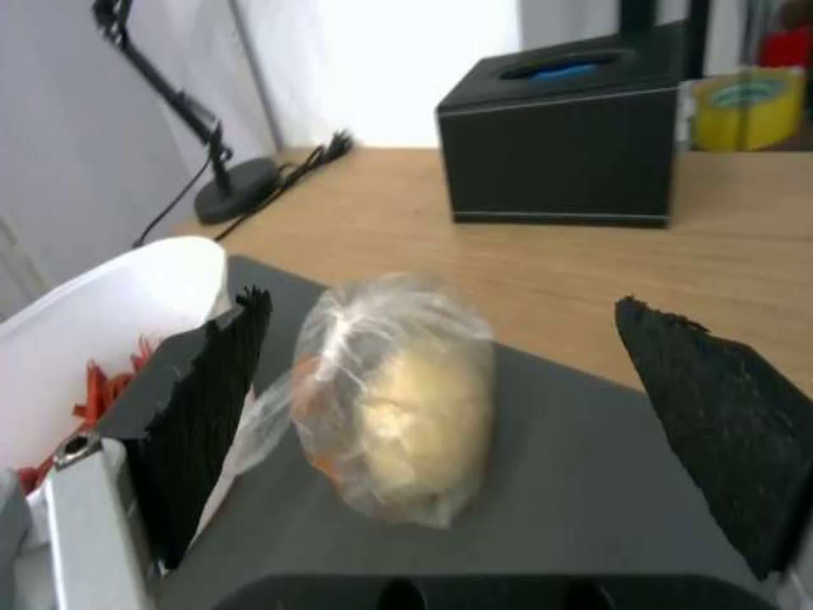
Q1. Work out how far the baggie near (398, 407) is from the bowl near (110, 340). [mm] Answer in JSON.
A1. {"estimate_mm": 308}

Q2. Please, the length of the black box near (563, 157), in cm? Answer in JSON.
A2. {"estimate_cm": 19.4}

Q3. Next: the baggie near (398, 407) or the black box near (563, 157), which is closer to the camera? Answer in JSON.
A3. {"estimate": "baggie"}

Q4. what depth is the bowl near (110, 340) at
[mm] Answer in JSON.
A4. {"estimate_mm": 370}

